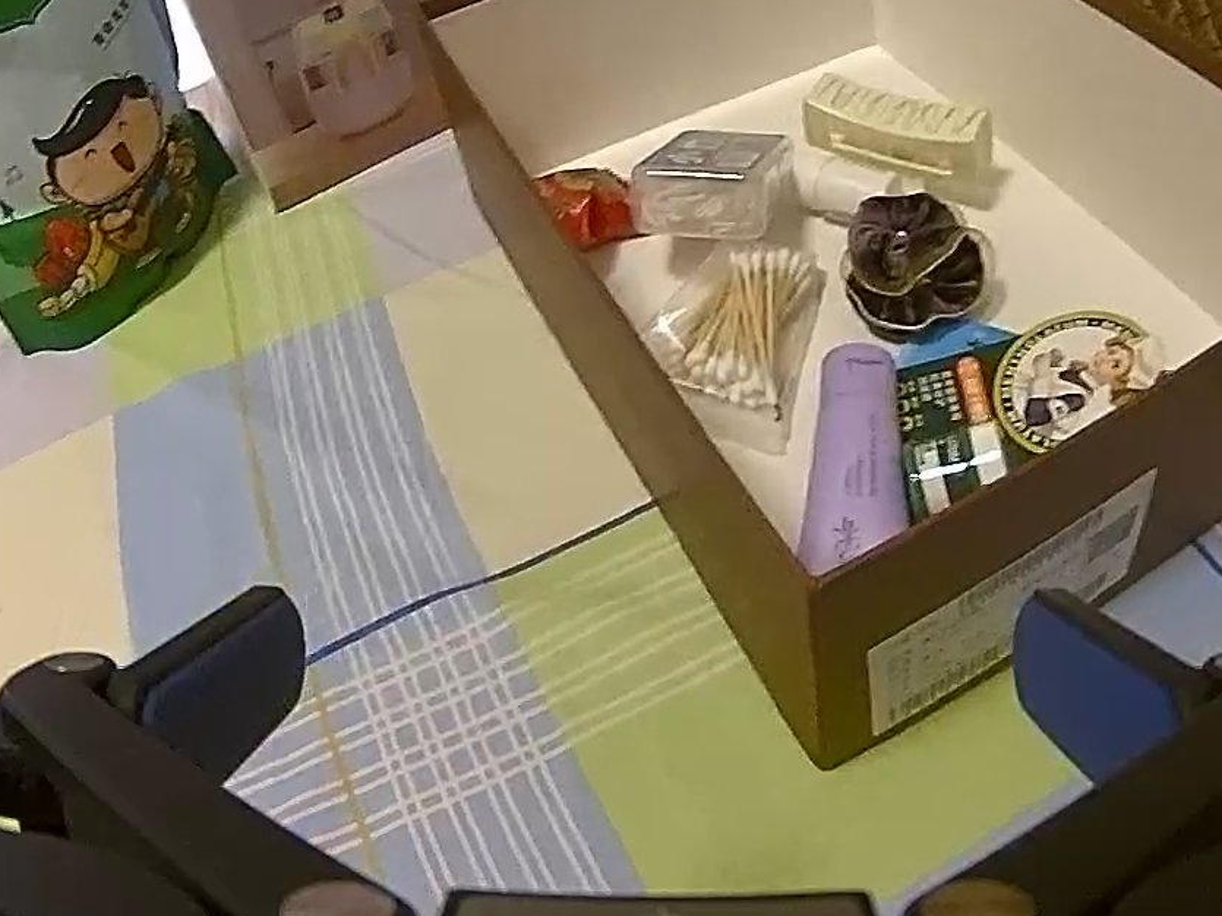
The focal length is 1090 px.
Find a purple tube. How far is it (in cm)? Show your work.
Pixel: (848, 454)
Opposite edges: (811, 454), (901, 466)
Size in pixels = sqrt((901 - 811)**2 + (466 - 454)**2) = 91 px
Real size ~ 3.1 cm
Distance from the camera = focal length * real size / size in pixels = 1090 * 3.1 / 91 = 37.1 cm
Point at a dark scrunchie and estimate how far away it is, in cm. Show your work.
Pixel: (911, 264)
Opposite edges: (843, 280), (982, 245)
Size in pixels = sqrt((982 - 843)**2 + (280 - 245)**2) = 143 px
Real size ~ 5.8 cm
Distance from the camera = focal length * real size / size in pixels = 1090 * 5.8 / 143 = 44.2 cm
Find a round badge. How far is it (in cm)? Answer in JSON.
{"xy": [1071, 359], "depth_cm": 37.9}
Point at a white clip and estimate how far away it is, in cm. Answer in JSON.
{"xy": [899, 125], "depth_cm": 45.9}
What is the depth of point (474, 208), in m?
0.527
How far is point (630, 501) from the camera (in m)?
0.395
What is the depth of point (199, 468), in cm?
43.1
